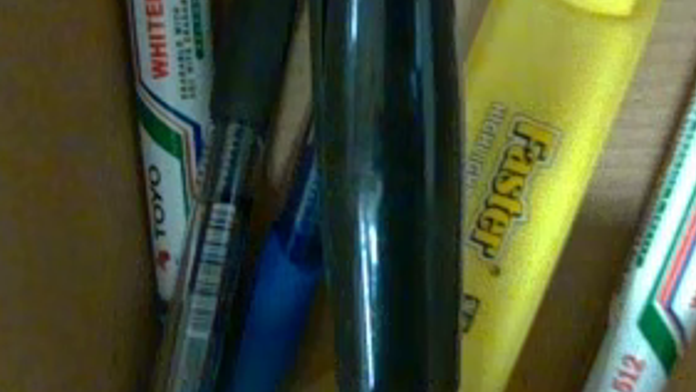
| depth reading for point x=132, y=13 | 5.5 in. |
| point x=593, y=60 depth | 4.6 in. |
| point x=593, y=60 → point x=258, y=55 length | 2.2 in. |
